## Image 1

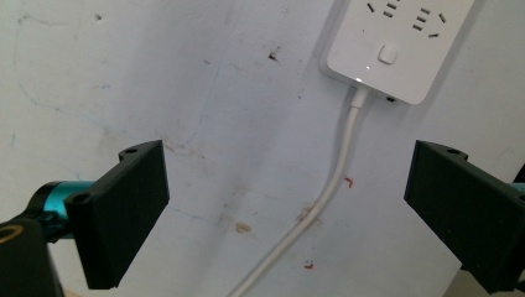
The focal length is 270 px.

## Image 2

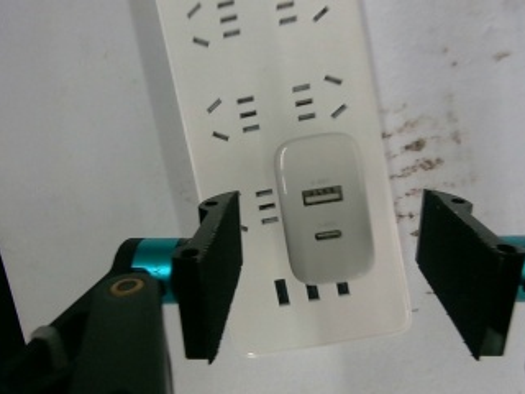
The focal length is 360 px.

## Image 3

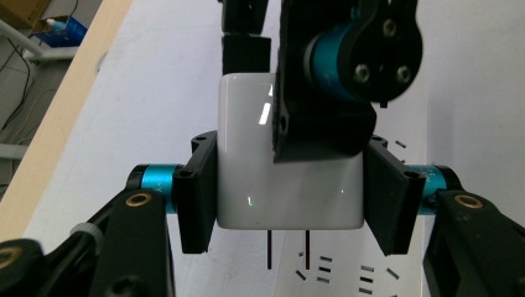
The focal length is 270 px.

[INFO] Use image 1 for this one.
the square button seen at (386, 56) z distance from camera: 8 inches.
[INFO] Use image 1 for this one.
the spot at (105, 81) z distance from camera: 10 inches.
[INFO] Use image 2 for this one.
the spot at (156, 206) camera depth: 8 inches.
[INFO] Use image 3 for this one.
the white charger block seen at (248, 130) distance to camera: 3 inches.
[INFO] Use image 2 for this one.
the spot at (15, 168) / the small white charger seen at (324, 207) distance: 7 inches.
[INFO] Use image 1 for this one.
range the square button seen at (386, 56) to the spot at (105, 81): 9 inches.
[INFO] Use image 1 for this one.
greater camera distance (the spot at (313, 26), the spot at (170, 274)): The spot at (170, 274).
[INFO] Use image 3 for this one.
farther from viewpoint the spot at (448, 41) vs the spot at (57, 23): The spot at (57, 23).
